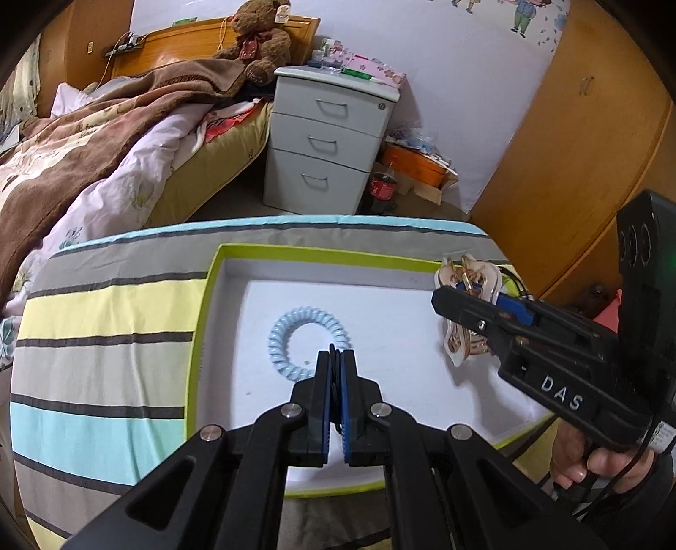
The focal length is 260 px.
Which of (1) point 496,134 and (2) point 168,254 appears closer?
(2) point 168,254

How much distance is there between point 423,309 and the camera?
0.216 metres

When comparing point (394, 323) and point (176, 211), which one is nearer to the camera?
point (394, 323)

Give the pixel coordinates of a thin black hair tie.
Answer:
[334, 351]

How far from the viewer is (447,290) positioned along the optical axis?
5.59 inches

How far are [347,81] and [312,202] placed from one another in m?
0.494

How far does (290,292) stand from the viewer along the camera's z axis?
194 millimetres

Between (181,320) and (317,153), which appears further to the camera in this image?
(317,153)

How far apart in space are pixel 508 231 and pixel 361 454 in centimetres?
110.6

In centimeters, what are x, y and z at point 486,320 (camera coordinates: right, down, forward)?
(7.7, 1.5, 11.4)

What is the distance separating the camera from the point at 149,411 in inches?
4.59

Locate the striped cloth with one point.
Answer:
[106,339]

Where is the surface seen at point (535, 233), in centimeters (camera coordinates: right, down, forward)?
(69.4, -20.0, 68.4)

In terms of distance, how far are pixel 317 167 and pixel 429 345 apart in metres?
0.836

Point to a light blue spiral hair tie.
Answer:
[292, 334]

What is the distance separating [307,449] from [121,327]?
0.548 ft

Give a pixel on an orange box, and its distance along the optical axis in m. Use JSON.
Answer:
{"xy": [414, 161], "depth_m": 0.973}

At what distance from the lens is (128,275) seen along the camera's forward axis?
165 mm

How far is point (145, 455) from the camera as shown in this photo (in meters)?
0.100

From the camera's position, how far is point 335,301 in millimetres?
199

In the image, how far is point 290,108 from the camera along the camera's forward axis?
2.277 ft

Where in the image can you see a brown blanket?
[85, 140]

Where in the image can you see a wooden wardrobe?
(571, 127)
